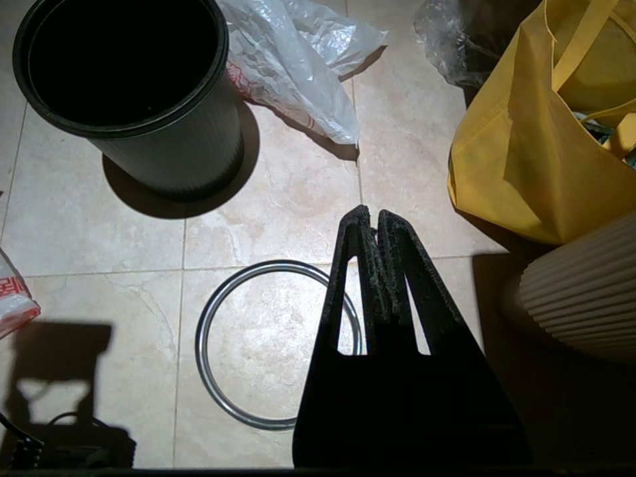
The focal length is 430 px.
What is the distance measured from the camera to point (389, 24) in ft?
2.765

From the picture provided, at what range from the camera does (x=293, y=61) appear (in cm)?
65.0

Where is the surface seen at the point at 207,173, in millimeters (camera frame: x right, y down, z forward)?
(-175, -102, 684)

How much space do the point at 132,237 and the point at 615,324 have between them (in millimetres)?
710

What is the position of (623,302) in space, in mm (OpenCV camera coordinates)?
(312, 65, 413)

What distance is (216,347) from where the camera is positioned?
678 mm

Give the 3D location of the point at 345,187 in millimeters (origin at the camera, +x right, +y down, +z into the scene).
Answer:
(49, -91, 756)

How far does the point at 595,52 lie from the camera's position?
0.480 metres

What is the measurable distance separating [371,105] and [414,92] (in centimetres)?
8.8

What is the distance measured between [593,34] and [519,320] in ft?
1.293

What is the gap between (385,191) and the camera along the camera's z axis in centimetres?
75.2

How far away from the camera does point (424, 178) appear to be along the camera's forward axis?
75.6 cm

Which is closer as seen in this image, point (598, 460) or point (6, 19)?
point (598, 460)

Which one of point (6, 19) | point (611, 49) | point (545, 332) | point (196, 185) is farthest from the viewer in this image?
point (6, 19)

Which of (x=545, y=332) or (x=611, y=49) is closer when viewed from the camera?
(x=611, y=49)

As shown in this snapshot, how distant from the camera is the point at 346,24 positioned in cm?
74.8

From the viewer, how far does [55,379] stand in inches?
26.41

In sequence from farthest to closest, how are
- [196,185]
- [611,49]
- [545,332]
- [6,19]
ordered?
[6,19]
[196,185]
[545,332]
[611,49]

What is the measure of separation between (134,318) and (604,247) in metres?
0.664

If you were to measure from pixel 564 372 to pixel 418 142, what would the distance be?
1.514ft

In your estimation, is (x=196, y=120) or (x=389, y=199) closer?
(x=196, y=120)

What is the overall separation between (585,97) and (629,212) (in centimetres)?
18.9

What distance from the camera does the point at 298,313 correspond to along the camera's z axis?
2.269ft
